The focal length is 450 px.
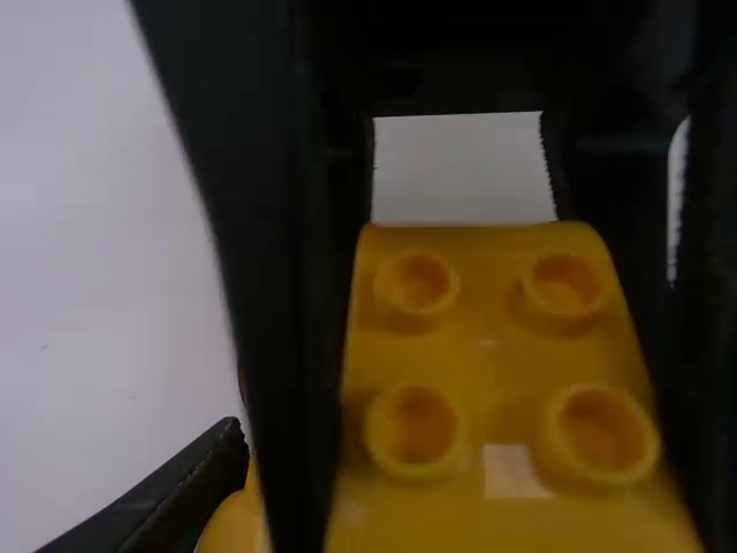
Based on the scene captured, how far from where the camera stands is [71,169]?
18.2 centimetres

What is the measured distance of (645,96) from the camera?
0.067m

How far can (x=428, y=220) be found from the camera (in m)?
0.148

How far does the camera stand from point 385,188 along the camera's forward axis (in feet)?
0.520

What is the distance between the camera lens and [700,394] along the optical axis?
0.038 metres

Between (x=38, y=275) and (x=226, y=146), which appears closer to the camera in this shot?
(x=226, y=146)

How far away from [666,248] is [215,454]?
79 millimetres

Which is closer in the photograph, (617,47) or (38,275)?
(617,47)

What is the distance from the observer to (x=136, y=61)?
0.768 ft

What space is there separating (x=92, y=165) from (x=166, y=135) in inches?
1.24

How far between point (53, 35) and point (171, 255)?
8.53 inches

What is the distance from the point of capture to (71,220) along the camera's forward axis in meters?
0.163

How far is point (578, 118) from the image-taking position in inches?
2.98

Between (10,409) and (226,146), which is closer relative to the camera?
(226,146)

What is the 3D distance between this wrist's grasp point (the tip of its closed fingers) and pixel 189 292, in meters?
0.080

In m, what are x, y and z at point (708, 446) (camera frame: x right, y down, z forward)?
(0.027, 0.014, 0.037)

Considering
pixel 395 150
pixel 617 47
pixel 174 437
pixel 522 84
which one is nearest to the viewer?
pixel 617 47

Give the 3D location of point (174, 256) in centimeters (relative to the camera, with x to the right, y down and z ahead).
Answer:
(-6.8, -0.8, 14.8)

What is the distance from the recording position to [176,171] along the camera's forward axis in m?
0.176

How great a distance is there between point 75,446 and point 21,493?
0.54 inches

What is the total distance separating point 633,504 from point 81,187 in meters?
0.203

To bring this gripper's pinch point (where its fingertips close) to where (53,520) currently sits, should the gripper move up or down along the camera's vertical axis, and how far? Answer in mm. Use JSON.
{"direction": "down", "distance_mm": 20}

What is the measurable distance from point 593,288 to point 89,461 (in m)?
0.120

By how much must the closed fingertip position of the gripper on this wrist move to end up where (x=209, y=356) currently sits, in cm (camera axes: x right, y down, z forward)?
(-4.7, -1.3, 2.9)

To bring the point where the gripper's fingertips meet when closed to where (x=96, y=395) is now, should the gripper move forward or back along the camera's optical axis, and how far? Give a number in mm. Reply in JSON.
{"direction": "forward", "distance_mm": 25}

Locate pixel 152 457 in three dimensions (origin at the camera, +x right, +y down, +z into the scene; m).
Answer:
(-0.055, 0.043, 0.109)

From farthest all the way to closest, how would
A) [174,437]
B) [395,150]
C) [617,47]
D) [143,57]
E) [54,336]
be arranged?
[143,57] > [395,150] > [54,336] > [174,437] > [617,47]
